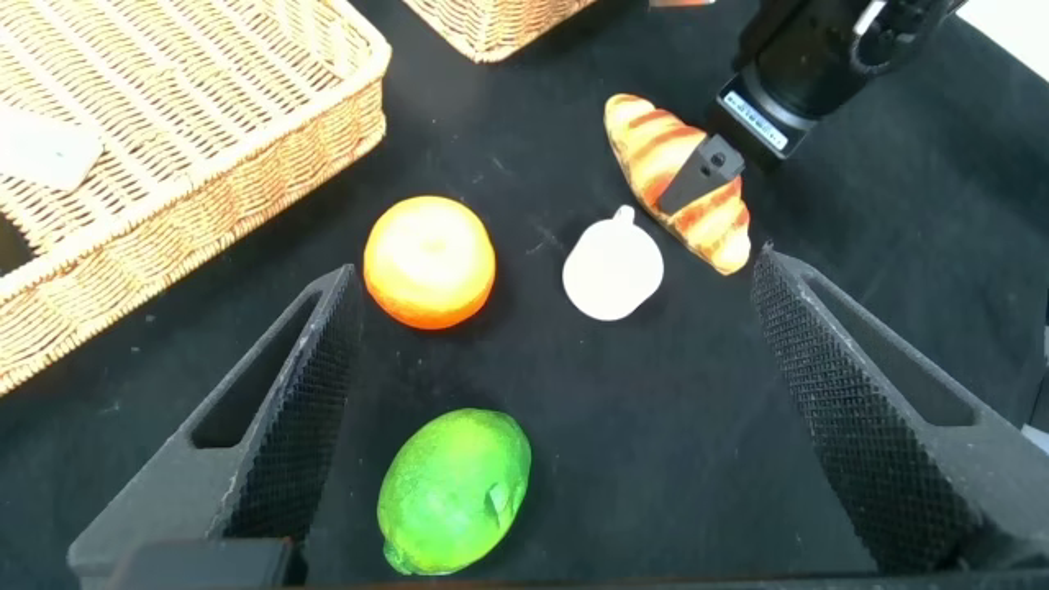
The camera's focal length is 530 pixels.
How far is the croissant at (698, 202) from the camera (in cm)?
38.9
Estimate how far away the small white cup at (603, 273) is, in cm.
32.3
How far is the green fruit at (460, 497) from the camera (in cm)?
23.9
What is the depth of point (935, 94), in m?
0.522
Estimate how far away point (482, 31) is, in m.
0.385
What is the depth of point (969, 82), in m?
0.540
